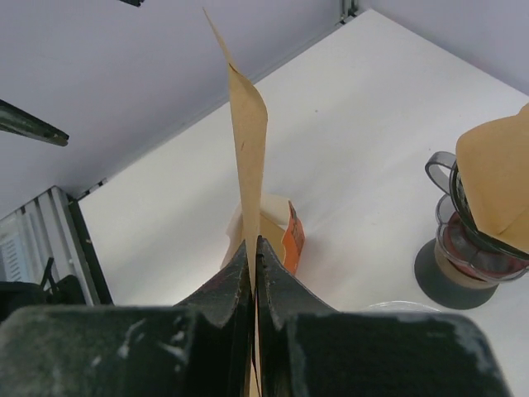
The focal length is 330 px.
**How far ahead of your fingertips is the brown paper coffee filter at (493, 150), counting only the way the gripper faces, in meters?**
approximately 0.095 meters

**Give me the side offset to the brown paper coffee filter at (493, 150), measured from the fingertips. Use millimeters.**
168 millimeters to the right

